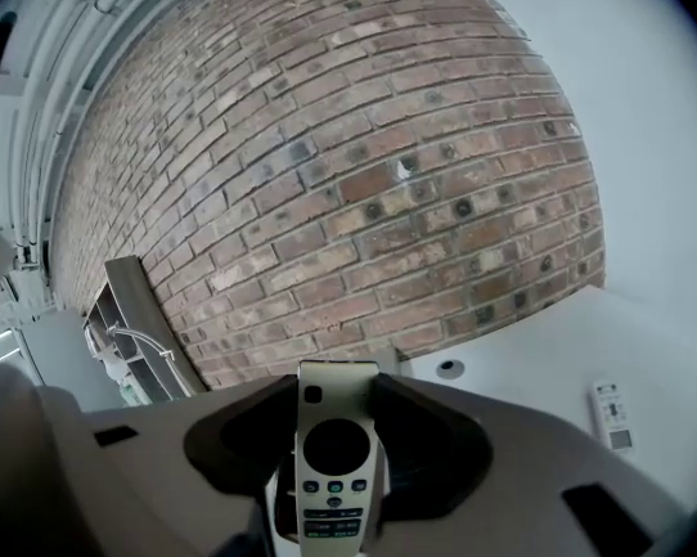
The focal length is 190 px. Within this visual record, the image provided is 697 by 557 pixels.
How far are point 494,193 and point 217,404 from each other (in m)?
0.498

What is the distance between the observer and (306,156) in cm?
36.2

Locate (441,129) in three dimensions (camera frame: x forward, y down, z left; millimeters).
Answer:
(319, -297, -189)

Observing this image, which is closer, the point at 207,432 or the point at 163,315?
the point at 207,432

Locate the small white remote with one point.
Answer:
(610, 414)

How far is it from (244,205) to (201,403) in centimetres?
45.6

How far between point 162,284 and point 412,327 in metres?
0.781

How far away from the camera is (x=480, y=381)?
302mm

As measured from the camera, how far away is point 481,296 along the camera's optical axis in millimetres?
392

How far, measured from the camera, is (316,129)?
34.5cm

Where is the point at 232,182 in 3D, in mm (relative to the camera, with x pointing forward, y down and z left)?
(391, -232, 272)

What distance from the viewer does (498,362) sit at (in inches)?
12.64

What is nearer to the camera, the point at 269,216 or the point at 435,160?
the point at 435,160

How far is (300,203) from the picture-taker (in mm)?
389

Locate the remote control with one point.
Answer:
(337,471)

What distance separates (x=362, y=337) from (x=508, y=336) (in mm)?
342

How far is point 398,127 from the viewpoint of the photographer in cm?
32.9

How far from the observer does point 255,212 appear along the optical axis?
403 millimetres

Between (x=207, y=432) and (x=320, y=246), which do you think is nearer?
(x=207, y=432)
